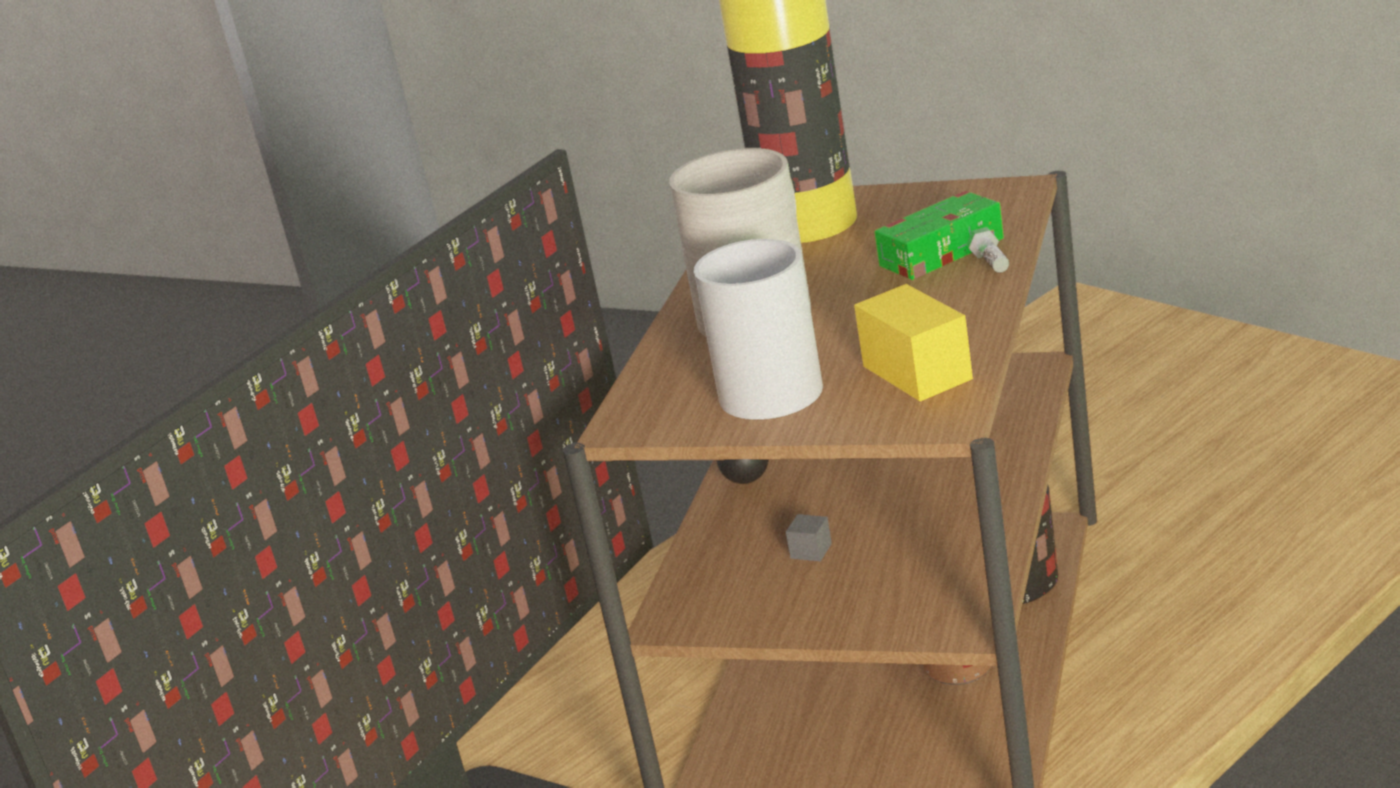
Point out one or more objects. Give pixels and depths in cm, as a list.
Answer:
- mug (759, 328): 115.0 cm
- block (913, 342): 114.6 cm

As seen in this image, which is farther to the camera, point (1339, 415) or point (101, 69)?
point (101, 69)

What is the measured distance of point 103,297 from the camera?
462.1 centimetres

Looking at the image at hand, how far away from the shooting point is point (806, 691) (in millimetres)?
1434

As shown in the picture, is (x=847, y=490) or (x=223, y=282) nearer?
(x=847, y=490)

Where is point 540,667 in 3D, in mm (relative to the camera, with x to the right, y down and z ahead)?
(-131, 224, 1538)

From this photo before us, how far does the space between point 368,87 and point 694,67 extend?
75.3cm

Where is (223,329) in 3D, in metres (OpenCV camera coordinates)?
(-1.094, -0.148, 4.313)

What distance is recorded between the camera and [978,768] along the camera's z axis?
1.322 meters

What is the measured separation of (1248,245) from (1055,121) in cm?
40.2

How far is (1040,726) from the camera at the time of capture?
135.0cm

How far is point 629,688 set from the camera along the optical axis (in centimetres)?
126.8

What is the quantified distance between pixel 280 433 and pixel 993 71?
96.88 inches

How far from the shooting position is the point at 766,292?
1140mm

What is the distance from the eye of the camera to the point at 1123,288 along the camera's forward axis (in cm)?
345.0

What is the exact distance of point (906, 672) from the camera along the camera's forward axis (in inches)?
56.40

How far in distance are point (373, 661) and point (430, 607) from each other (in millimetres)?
59

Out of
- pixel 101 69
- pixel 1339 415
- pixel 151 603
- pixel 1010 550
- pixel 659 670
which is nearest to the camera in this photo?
pixel 151 603
